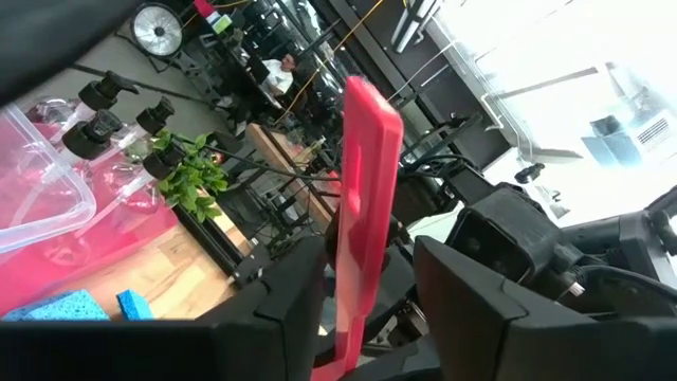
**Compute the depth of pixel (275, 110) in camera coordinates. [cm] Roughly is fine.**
383

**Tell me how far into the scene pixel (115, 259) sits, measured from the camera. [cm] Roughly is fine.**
42

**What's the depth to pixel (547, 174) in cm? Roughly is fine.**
368

